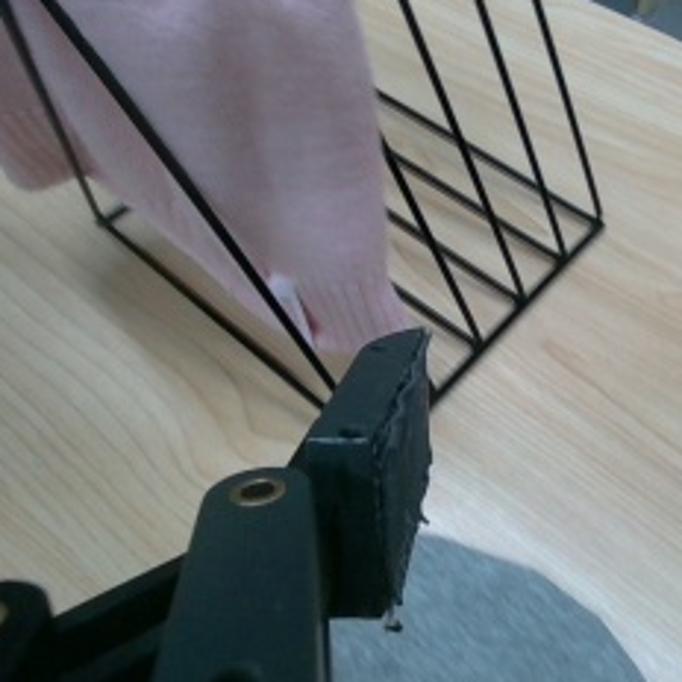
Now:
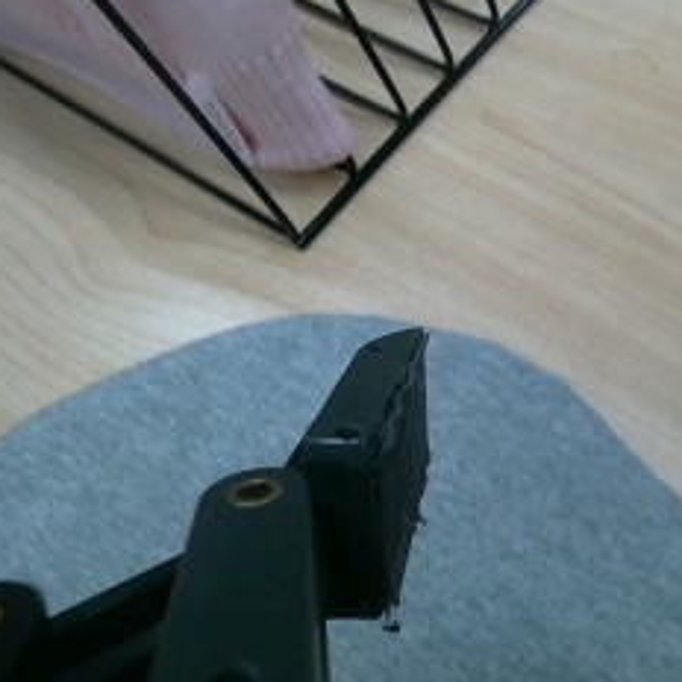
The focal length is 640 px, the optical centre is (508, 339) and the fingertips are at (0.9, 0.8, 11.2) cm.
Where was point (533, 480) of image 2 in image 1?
out of view
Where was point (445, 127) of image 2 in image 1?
[513, 354]
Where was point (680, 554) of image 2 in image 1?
out of view
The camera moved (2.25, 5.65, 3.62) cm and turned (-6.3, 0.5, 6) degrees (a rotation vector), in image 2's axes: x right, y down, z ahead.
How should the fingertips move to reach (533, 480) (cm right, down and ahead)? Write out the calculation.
Match in image 1: out of view, so can't triangulate
Depth by eye ≈ 18.2 cm
Right of the camera = (x - centre x) · depth / focal length = (533 - 508) · 18.2 / 640 = 0.7 cm
Down from the camera = (y - centre y) · depth / focal length = (480 - 339) · 18.2 / 640 = 4.0 cm
Offset = (right, down, depth) - fingertips = (0.7, 4.0, 18.2) - (0.9, 0.8, 11.2) = (-0.2, 3.2, 7.0) cm
Between the fingers? no
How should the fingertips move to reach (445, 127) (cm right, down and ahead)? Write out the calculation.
Match in image 1: (513, 354)
Lens distortion: small
Without the rotation = (513, 354) rotated by (6.3, -0.5, -6) degrees = (505, 283)
Parallax in y = 283 - 127 = 156 px
Pixels from centre = 283 - 339 = -56 px
Depth = (focal length · move down - pixels from centre · move ahead) / parallax = (640 · 5.65 - (-56) · 3.62) / 156 = (3616 - (-202.72)) / 156 = 3818.72 / 156 = 24.5 cm
Right of the camera = (x - centre x) · depth / focal length = (445 - 508) · 24.5 / 640 = -2.4 cm
Down from the camera = (y - centre y) · depth / focal length = (127 - 339) · 24.5 / 640 = -8.1 cm
Offset = (right, down, depth) - fingertips = (-2.4, -8.1, 24.5) - (0.9, 0.8, 11.2) = (-3.3, -8.9, 13.3) cm
Between the fingers? no
